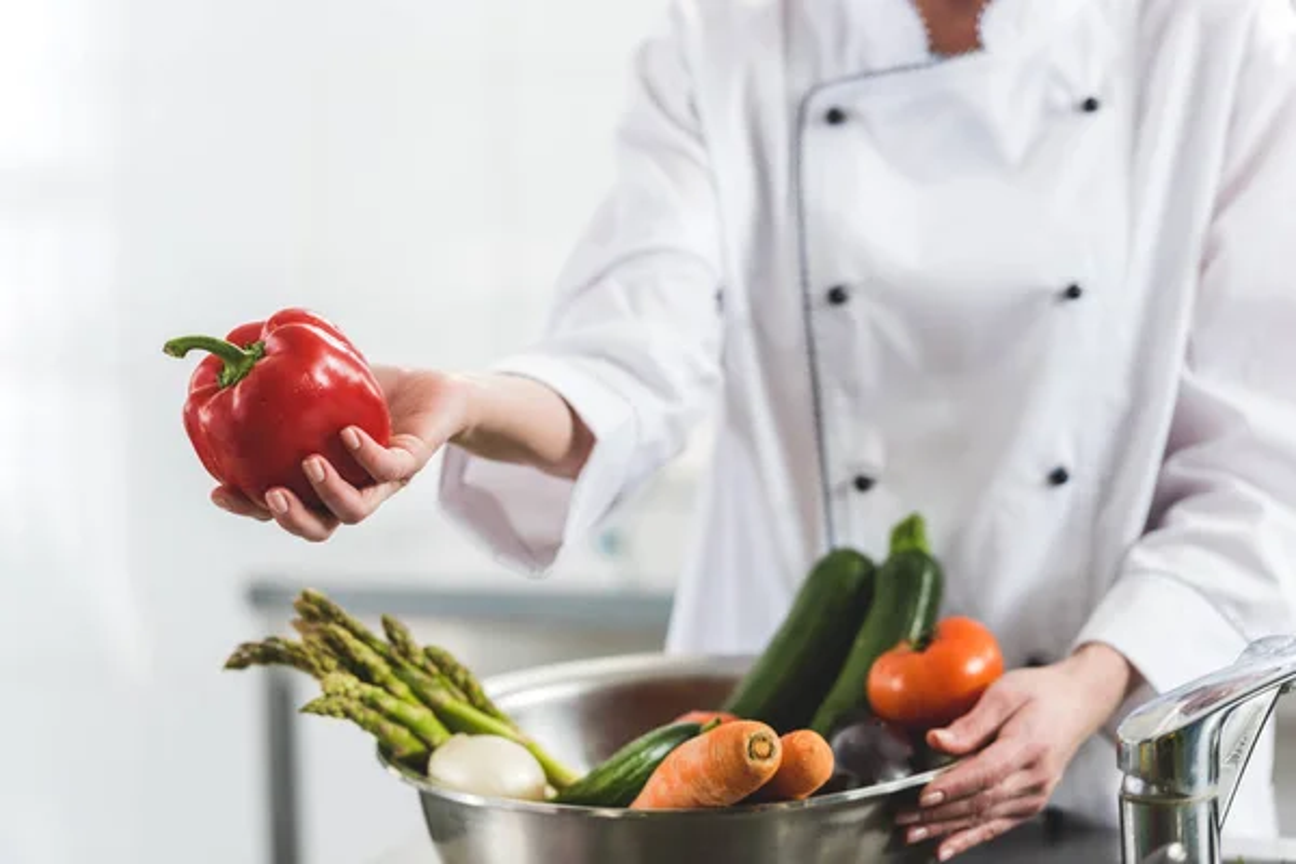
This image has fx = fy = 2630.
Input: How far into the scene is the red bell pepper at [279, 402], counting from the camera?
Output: 1.14 meters
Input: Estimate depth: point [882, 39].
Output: 1.53 meters
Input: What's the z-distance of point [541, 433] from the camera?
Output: 1.39 meters
